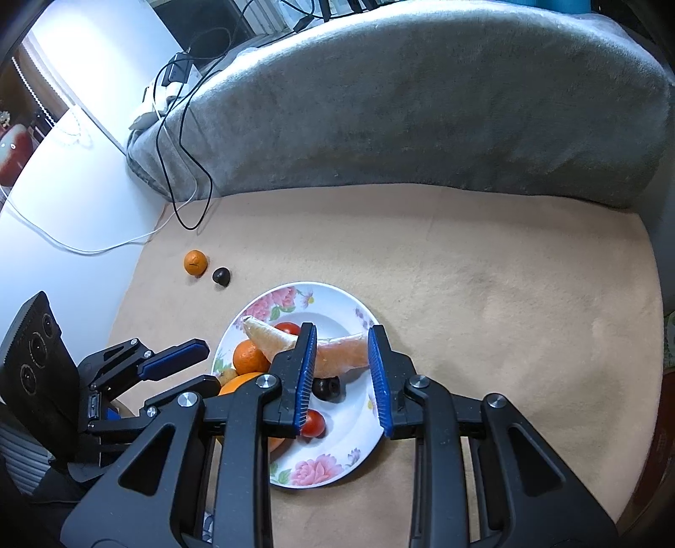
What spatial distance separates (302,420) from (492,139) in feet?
0.800

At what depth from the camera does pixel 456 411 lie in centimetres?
6.4

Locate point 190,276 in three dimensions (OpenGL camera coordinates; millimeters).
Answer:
(-232, -15, -358)

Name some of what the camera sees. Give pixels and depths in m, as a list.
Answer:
- floral white plate (337, 303): 0.212 m
- dark round fruit (221, 276): 0.308 m
- grey blanket-covered ridge (422, 105): 0.182 m
- peeled pomelo wedge (337, 351): 0.169 m
- small mandarin (195, 262): 0.332 m

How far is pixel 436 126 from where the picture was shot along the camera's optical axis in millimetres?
196

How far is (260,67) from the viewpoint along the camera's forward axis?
0.611ft

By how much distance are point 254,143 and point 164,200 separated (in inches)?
15.40

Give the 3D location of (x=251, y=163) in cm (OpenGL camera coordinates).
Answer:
(-12.3, 14.4, -33.0)

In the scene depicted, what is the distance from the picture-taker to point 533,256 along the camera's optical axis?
7.20 inches

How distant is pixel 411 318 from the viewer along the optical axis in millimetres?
206

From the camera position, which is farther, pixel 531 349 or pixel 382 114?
pixel 382 114

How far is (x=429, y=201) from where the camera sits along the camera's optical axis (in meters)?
0.257

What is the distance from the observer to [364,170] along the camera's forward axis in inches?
11.15

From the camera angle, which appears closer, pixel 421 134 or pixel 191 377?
pixel 421 134

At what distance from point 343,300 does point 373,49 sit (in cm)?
20.6

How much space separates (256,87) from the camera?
207 millimetres

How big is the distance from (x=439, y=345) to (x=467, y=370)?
0.031 m

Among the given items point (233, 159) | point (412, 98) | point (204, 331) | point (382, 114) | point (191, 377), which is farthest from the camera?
point (233, 159)
